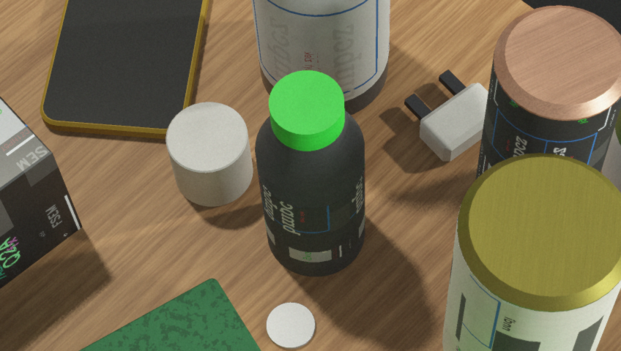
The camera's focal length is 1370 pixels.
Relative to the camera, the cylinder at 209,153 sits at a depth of 24.8 in.
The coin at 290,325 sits 24.5 in from the camera.
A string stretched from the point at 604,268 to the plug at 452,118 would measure 6.8 in.
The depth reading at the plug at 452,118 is 25.9 in.
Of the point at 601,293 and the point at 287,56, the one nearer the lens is the point at 601,293.
